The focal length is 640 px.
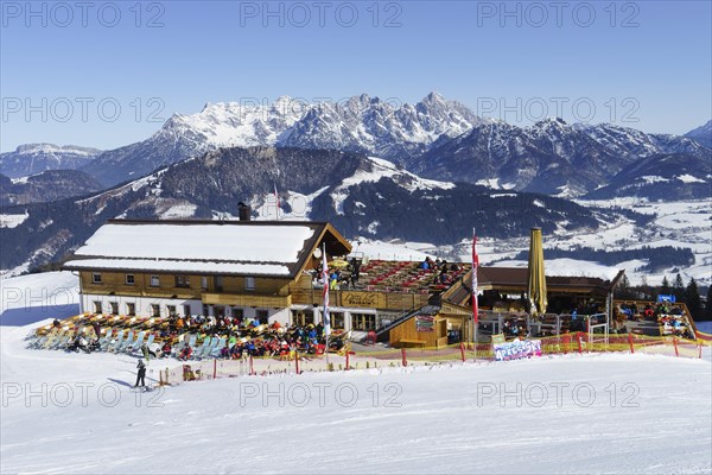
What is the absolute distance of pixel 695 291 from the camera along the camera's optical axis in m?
77.4

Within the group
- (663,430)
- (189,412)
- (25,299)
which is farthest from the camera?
(25,299)

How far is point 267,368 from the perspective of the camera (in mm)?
27875

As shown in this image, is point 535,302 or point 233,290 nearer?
point 535,302

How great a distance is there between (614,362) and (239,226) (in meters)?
24.6

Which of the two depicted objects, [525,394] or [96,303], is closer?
[525,394]

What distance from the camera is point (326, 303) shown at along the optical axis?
30.8 metres

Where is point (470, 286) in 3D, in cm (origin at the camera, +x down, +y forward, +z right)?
(282, 3694, 657)

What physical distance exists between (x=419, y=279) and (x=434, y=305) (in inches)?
187

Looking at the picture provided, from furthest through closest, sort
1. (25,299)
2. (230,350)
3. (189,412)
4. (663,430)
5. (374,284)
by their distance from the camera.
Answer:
(25,299)
(374,284)
(230,350)
(189,412)
(663,430)

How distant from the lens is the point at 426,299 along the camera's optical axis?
33.0 m

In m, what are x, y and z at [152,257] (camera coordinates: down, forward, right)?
(1.20, 39.59, -12.51)

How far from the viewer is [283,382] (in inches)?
966

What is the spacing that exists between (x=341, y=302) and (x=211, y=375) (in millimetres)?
9632

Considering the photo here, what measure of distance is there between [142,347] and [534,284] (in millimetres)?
18747

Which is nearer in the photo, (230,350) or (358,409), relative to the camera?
(358,409)

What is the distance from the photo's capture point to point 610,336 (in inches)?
1136

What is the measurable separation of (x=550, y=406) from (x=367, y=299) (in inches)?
681

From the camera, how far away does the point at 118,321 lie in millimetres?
38125

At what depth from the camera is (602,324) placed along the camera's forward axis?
29.4m

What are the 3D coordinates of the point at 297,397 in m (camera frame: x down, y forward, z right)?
(5.46, 22.02, -2.01)

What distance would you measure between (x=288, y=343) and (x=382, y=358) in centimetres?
491

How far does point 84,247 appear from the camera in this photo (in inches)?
1681
